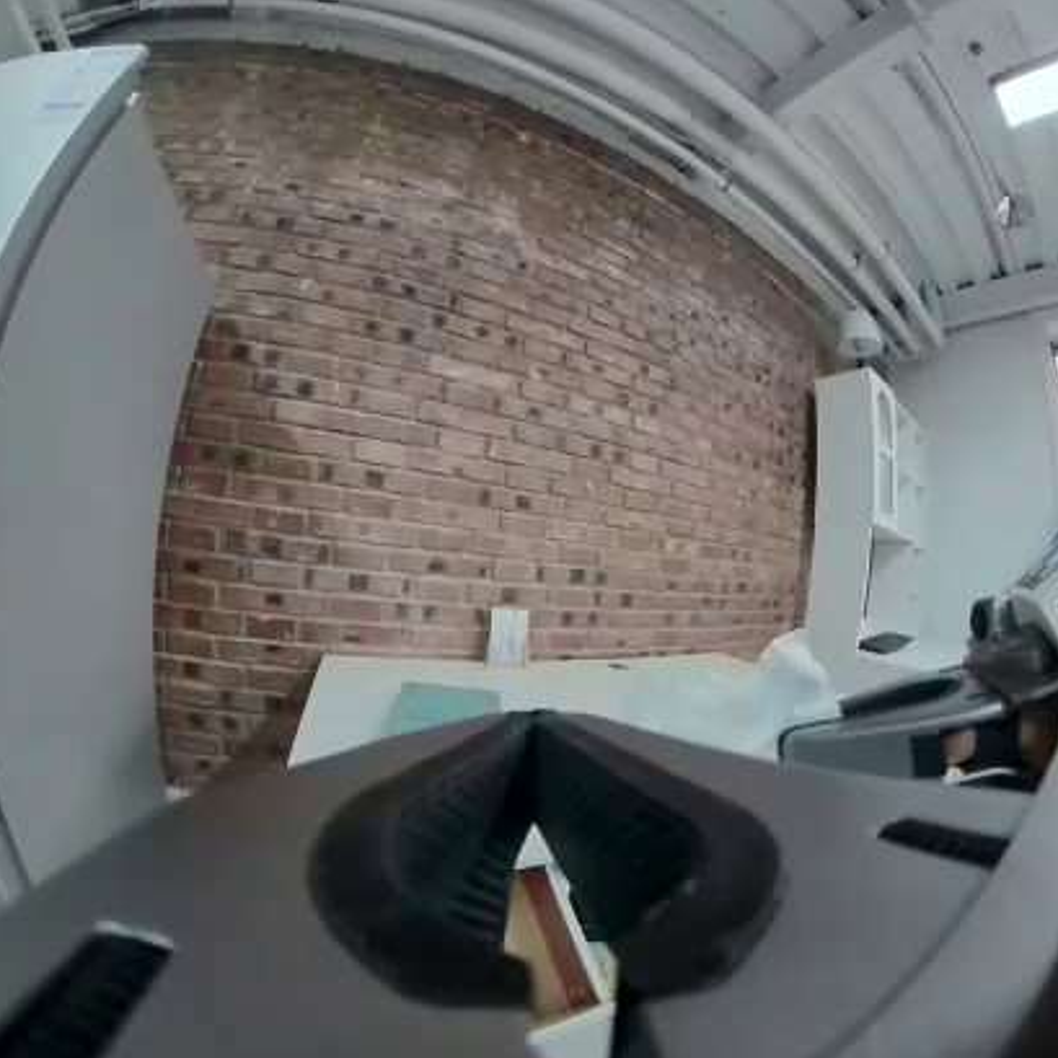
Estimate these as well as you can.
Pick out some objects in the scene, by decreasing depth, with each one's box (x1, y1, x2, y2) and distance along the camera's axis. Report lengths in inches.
- white cabinet: [807, 370, 929, 683], 47.8 in
- white card: [486, 608, 530, 665], 35.6 in
- teal mat: [383, 683, 502, 735], 21.3 in

